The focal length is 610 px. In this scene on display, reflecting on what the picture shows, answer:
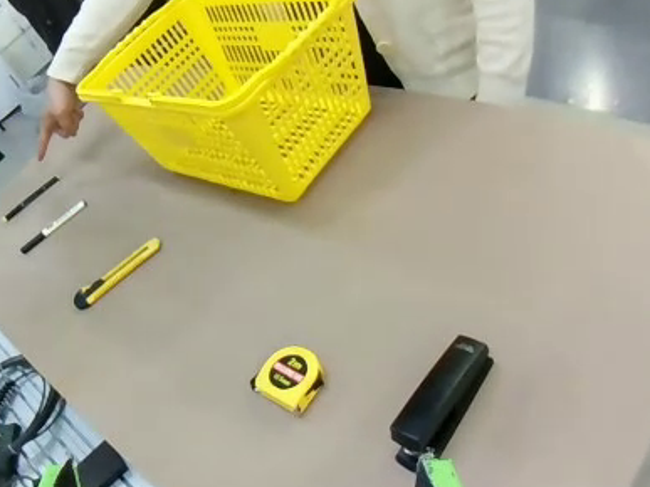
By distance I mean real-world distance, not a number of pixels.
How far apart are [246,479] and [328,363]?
0.137m

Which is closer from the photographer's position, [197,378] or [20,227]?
[197,378]

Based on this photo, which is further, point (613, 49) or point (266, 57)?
point (613, 49)

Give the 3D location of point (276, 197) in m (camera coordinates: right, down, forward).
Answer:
(-0.059, -0.057, 0.746)

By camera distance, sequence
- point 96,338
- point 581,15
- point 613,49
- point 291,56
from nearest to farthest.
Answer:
point 291,56, point 96,338, point 613,49, point 581,15

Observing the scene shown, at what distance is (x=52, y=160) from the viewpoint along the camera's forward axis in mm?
1114

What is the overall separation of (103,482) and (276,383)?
35.6 cm

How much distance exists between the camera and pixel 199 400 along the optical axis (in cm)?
60.7

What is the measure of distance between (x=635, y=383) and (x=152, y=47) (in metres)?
0.813

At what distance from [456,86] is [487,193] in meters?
0.293

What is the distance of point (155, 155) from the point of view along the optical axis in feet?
2.856

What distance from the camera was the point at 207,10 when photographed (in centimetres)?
88.2

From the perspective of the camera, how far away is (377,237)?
26.44 inches

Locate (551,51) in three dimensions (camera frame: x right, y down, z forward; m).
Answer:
(0.926, -0.773, 2.275)

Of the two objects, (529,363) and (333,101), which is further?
(333,101)

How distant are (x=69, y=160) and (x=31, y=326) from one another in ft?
1.339

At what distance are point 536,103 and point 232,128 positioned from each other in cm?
175.0

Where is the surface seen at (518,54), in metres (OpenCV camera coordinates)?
(0.254, -0.244, 0.743)

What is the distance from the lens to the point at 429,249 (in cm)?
63.3

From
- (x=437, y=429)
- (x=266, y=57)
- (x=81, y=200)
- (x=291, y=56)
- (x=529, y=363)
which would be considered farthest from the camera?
(x=81, y=200)

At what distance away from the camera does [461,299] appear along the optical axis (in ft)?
1.898

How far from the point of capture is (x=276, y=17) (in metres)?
0.809

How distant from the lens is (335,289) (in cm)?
64.2
